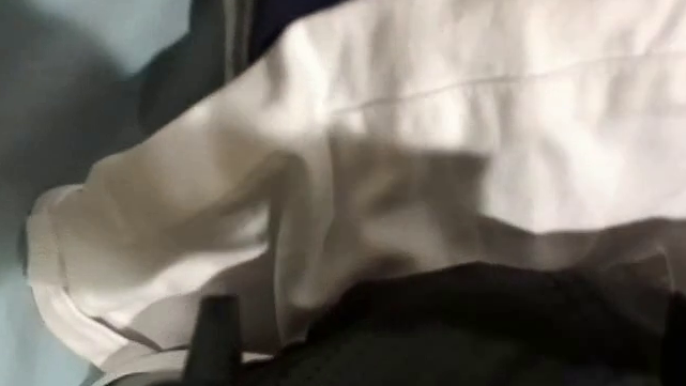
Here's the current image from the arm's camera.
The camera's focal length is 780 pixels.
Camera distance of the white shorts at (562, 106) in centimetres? 23.4 centimeters
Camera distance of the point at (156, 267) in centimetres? 23.7 centimeters
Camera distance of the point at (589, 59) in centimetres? 23.3 centimeters
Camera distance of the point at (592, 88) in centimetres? 23.5 centimeters
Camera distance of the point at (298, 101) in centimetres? 22.6 centimeters
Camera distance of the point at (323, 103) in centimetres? 22.9 centimeters
